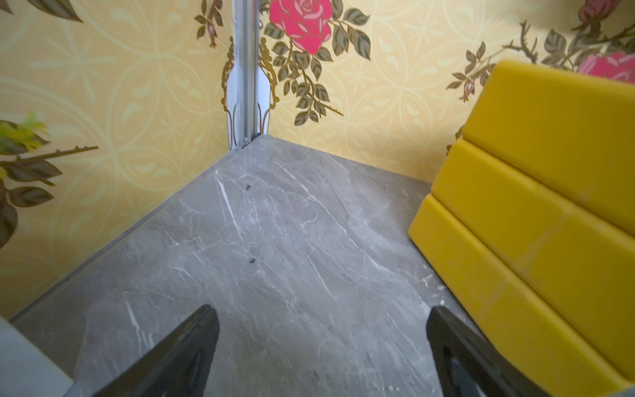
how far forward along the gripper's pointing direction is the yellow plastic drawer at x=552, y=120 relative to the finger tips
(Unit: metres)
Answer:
That'd be 0.12 metres.
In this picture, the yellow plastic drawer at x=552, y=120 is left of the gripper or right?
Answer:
From what I can see, right.
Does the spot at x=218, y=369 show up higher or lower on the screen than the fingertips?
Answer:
In the 2D image, the spot at x=218, y=369 appears lower than the fingertips.
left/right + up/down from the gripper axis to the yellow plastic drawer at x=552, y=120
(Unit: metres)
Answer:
It's 0.19 metres to the right and 0.06 metres up in the gripper's frame.
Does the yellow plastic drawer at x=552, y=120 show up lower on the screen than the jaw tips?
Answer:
No.
